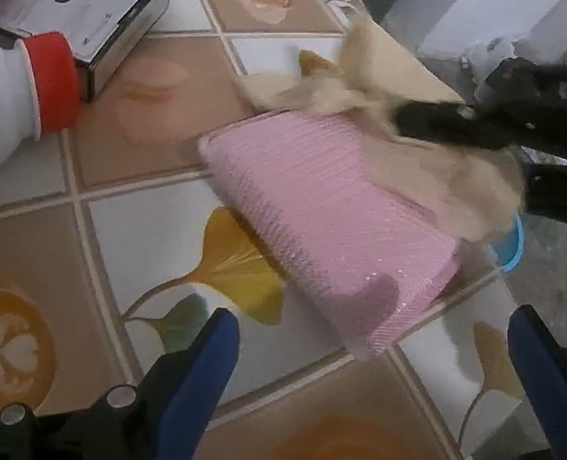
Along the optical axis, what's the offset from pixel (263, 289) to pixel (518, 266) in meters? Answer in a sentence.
Depth-wise, pixel (518, 266) exceeds pixel (263, 289) by 0.791m.
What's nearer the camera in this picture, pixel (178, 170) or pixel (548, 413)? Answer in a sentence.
Of pixel (178, 170) and pixel (548, 413), the one in front from the camera's view is pixel (548, 413).
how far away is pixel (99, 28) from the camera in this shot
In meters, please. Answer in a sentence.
The estimated depth of pixel (99, 28) from the camera is 0.162m.
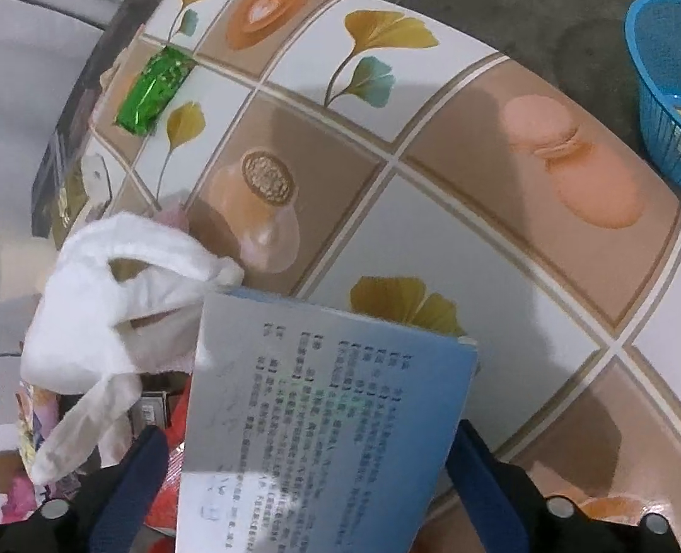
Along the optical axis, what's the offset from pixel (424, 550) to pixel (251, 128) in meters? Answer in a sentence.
Depth-wise, pixel (251, 128) exceeds pixel (424, 550) by 0.076m.
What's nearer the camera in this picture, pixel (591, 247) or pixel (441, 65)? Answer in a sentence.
Of pixel (591, 247) and pixel (441, 65), the one in front from the camera's view is pixel (591, 247).
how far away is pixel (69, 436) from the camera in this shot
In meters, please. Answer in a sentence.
The estimated depth of pixel (69, 436) from the camera is 0.124m.
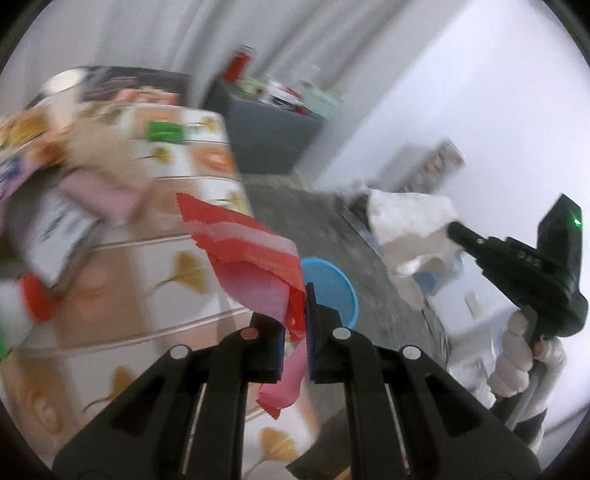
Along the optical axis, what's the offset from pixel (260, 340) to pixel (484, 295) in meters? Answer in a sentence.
Depth-wise, pixel (484, 295) exceeds pixel (260, 340) by 1.035m.
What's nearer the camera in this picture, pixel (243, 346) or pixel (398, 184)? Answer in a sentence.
Of pixel (243, 346) and pixel (398, 184), the one in front from the camera's view is pixel (243, 346).
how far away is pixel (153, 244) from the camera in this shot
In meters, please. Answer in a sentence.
The estimated depth of pixel (153, 244) from the camera is 0.202m.
